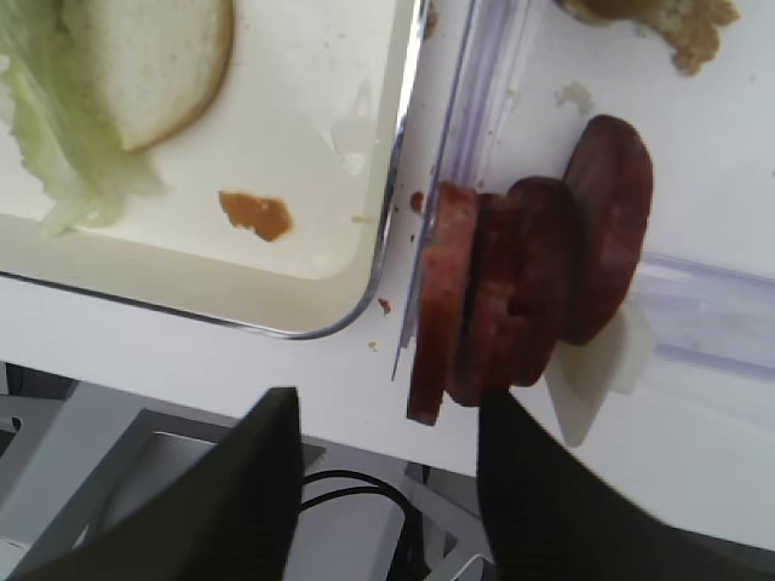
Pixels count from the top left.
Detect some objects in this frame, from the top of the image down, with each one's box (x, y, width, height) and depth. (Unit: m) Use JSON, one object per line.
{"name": "green lettuce leaf", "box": [0, 0, 161, 235], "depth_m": 0.180}
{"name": "clear plastic container", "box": [438, 0, 337, 379], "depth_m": 0.174}
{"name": "white tray", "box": [0, 0, 425, 338], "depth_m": 0.186}

